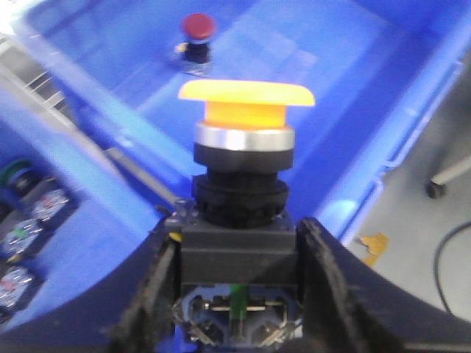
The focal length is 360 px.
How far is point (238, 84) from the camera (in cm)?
10.2
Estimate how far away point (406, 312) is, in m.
0.064
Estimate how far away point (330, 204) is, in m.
0.245
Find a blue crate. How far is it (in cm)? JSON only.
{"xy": [377, 60], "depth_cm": 51.1}
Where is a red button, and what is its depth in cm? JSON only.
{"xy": [199, 26], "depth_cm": 41.6}
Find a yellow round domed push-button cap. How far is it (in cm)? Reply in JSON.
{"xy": [238, 104], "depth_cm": 10.3}
